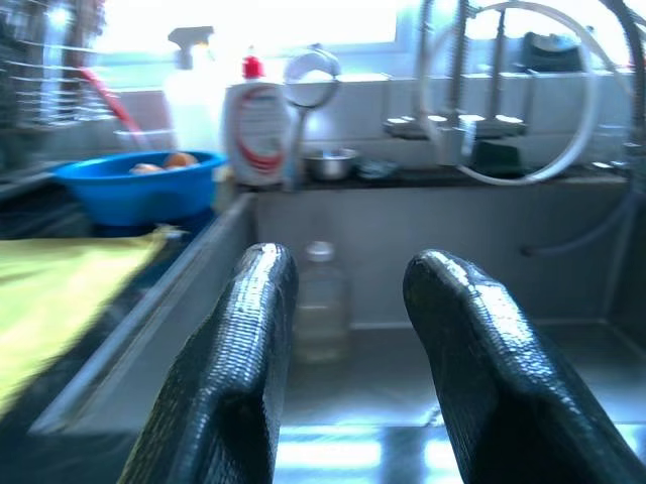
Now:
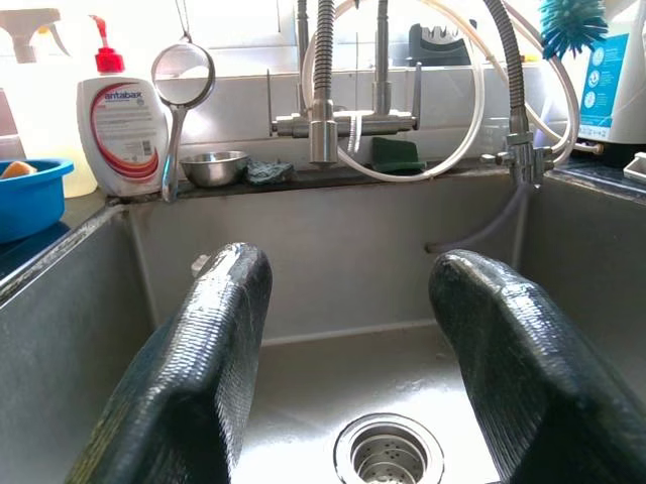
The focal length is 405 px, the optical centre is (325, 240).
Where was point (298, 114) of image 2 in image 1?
[410, 117]
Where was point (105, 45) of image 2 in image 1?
[249, 55]
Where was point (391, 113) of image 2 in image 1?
[499, 119]
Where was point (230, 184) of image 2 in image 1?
[343, 179]
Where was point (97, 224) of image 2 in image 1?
[235, 208]
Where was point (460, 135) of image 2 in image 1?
[567, 142]
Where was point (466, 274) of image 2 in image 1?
on the gripper
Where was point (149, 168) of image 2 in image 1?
[275, 162]
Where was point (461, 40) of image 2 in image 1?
[576, 48]
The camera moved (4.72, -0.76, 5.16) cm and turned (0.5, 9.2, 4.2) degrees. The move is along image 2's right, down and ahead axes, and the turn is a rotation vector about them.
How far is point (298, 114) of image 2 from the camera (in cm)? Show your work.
Match in image 1: (410, 117)
Lens distortion: small
Corrected for the turn = (410, 117) rotated by (-0.5, -9.2, -4.2) degrees = (335, 120)
Disparity in x = 335 - 298 = 37 px
Pixels from centre = 335 - 325 = 10 px
Depth = (focal length * move right - pixels from centre * move ahead) / disparity = (405 * 4.72 - 10 * 5.16) / 37 = (1911.6 - 51.6) / 37 = 1860 / 37 = 50.3 cm
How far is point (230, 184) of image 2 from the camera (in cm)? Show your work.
Match in image 1: (343, 179)
Lens distortion: small
Corrected for the turn = (343, 179) rotated by (-0.5, -9.2, -4.2) degrees = (273, 183)
Disparity in x = 273 - 230 = 43 px
Pixels from centre = 273 - 325 = -52 px
Depth = (focal length * move right - pixels from centre * move ahead) / disparity = (405 * 4.72 - (-52) * 5.16) / 43 = (1911.6 - (-268.32)) / 43 = 2179.92 / 43 = 50.7 cm
